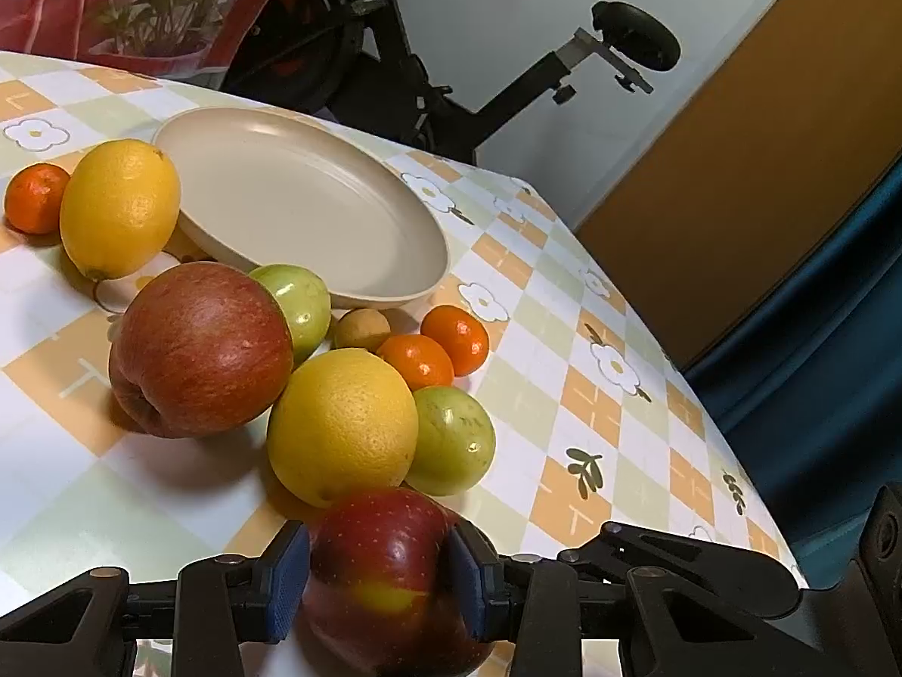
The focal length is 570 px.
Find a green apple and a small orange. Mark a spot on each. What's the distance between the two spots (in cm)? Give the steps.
Green apple: pixel (456, 438), depth ≈ 22.7 cm
Small orange: pixel (36, 188), depth ≈ 21.3 cm
Offset in the image plane ≈ 21.9 cm
Depth offset = 22.7 - 21.3 = 1.4 cm
Distance = √(offset in the image plane² + depth offset²) = √(21.9² + 1.4²) = 21.9 cm
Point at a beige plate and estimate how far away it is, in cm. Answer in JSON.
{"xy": [271, 188], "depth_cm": 34.0}
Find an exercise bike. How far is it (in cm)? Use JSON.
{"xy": [301, 59], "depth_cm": 118.2}
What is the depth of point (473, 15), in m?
1.215
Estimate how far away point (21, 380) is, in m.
0.185
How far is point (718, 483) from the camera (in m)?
0.420
